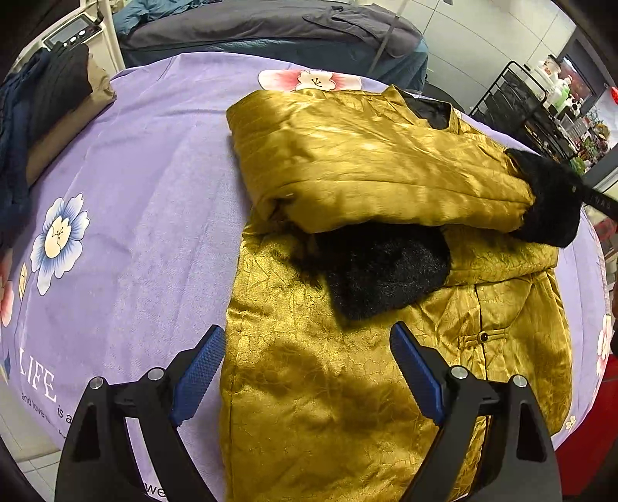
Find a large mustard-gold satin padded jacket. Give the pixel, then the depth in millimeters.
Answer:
[332, 386], 159 millimeters

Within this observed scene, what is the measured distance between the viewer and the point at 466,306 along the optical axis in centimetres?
20.4

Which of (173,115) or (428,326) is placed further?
(173,115)

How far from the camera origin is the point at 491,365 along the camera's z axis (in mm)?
181

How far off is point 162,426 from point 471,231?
282mm

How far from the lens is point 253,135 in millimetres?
169

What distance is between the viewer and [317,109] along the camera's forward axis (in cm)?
17.0

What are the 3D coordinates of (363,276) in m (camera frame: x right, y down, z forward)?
(0.037, 0.011, 0.156)

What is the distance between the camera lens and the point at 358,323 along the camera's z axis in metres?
0.184

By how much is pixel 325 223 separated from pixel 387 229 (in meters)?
0.047

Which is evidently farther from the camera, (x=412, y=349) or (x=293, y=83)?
(x=293, y=83)

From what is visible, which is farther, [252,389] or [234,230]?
[234,230]

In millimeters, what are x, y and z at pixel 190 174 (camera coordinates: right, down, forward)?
(-127, -93, 222)

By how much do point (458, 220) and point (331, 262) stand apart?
104 millimetres

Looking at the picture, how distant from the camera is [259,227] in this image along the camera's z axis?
19.4cm

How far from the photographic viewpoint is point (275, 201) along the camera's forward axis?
0.500ft

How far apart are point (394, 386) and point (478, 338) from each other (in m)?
0.116

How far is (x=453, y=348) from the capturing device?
0.616 ft
